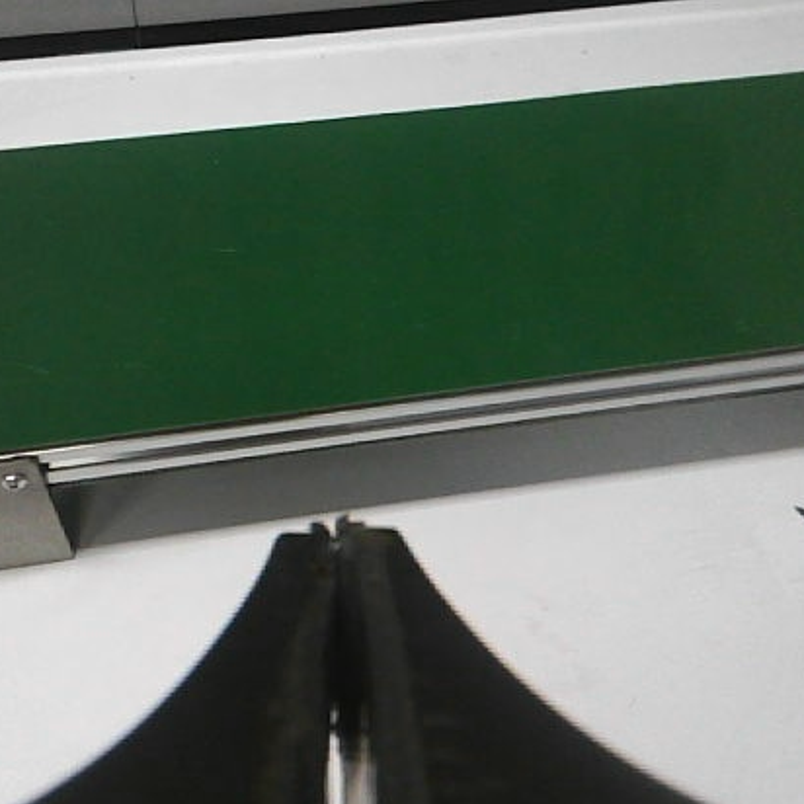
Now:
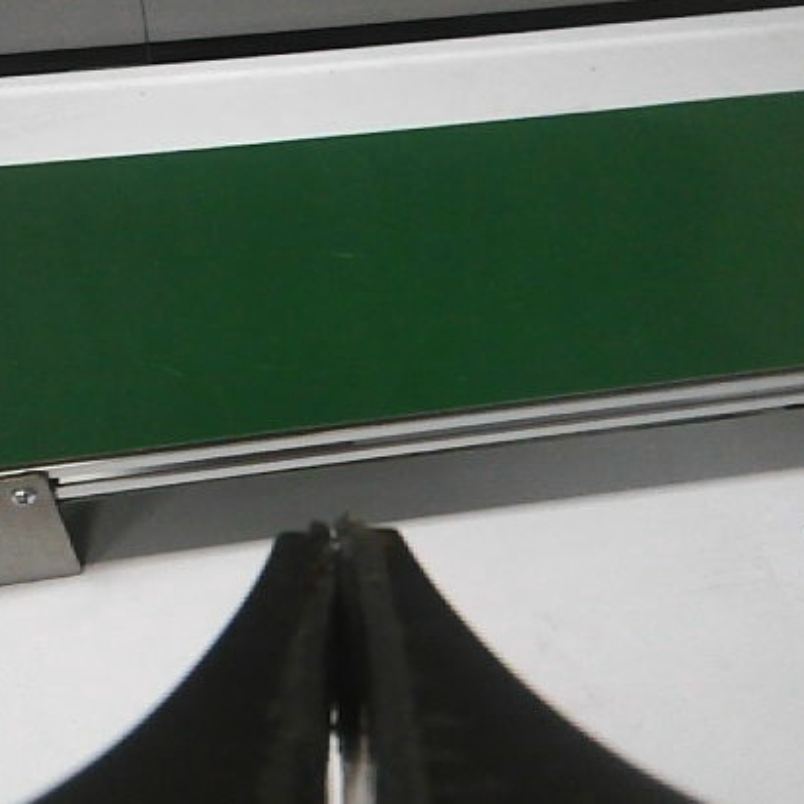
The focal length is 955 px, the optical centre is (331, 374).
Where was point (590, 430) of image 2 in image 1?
[582, 412]
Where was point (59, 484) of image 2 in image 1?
[50, 469]
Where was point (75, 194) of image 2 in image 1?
[64, 177]
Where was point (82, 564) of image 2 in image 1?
[74, 549]
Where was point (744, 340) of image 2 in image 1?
[735, 321]
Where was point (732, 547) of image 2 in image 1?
[723, 528]
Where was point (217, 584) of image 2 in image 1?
[208, 568]
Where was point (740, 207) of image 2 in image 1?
[731, 189]
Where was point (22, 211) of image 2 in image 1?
[11, 195]
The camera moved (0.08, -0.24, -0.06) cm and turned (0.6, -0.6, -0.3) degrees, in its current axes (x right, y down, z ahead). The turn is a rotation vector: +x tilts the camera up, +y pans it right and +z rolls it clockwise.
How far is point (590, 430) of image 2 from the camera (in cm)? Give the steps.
In image 1: (582, 412)
Lens distortion: small
Without the rotation = (582, 412) rotated by (-0.6, 0.6, 0.3) degrees = (593, 423)
Parallax in y = 423 − 430 = -7 px, too small to triangulate
Depth ≈ 34.5 cm
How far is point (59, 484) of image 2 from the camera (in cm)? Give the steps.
In image 1: (50, 469)
Lens distortion: small
Without the rotation = (50, 469) rotated by (-0.6, 0.6, 0.3) degrees = (60, 477)
Parallax in y = 477 − 484 = -7 px, too small to triangulate
Depth ≈ 31.6 cm
